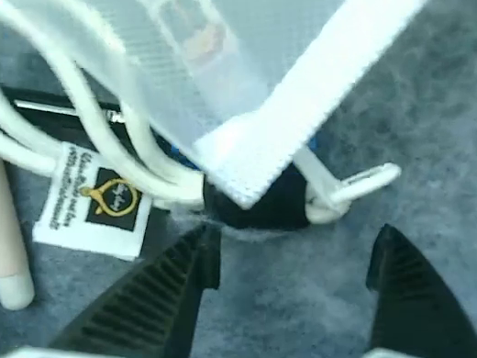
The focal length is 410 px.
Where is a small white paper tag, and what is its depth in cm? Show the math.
Pixel: (94, 213)
Edge pixels: (49, 191), (146, 223)
Apparent span = √((146 − 49)² + (223 − 191)²) = 102 px
Actual span ≈ 2.9 cm
Distance from the camera = focal length × actual span ÷ apparent span = 410 × 2.9 ÷ 102 = 11.7 cm
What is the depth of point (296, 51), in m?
0.116
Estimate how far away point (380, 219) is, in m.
0.127
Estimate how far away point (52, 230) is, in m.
0.116
